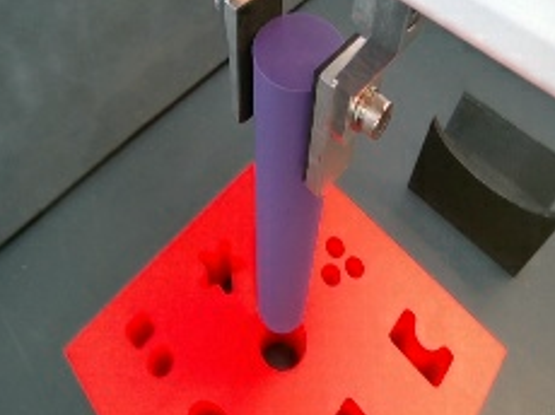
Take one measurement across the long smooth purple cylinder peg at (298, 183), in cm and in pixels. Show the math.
Actual span ~ 15.6 cm
Edges: (298, 15), (298, 324)
Span in pixels = 324 - 15 = 309 px
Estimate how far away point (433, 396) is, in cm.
25.6
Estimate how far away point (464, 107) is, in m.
0.413
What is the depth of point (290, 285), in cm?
21.4
